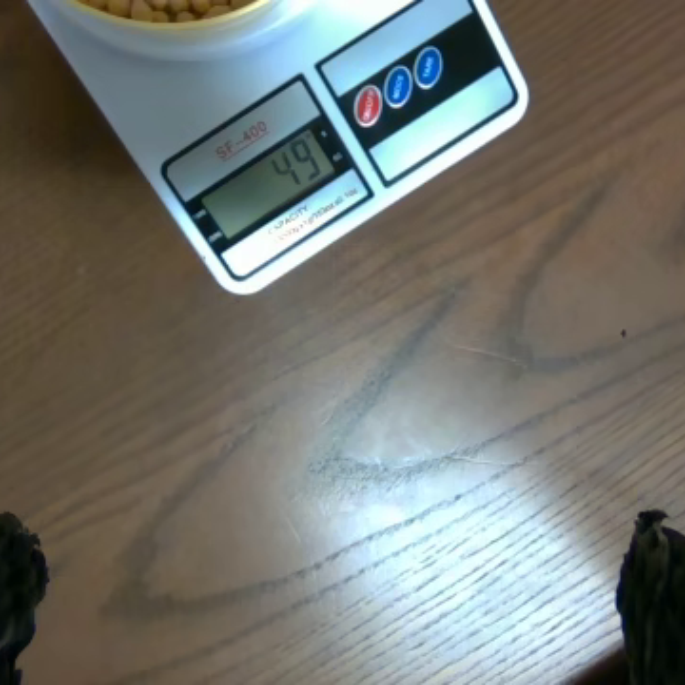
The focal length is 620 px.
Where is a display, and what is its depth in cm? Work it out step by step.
Pixel: (284, 174)
Endpoints: (216, 220), (322, 149)
Size in the image = sqrt((322 - 216)^2 + (220 - 149)^2) = 128 px
Real size: about 5.1 cm
Distance = focal length * real size / size in the image = 620 * 5.1 / 128 = 24.7 cm
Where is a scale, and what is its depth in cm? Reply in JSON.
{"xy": [284, 136], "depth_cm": 24.4}
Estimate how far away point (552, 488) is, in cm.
29.1
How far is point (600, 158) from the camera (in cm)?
27.5
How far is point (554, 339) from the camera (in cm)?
28.3
